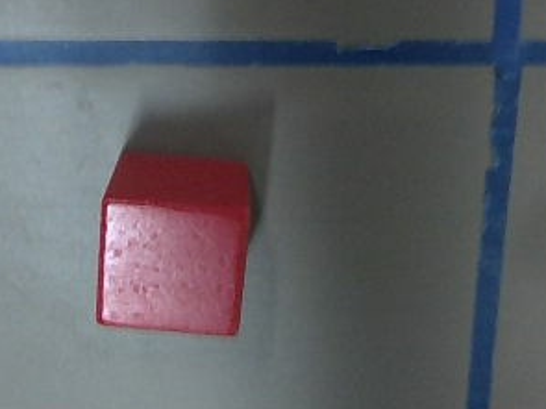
| the spot at (378, 304) depth value | 15 in |
| the spot at (511, 211) distance from viewpoint | 14 in |
| less depth (the spot at (113, 341) vs the spot at (448, 17)) | The spot at (448, 17) |
| the spot at (324, 97) camera range | 13 in |
| the spot at (30, 347) depth | 15 in |
| depth at the spot at (10, 345) | 15 in |
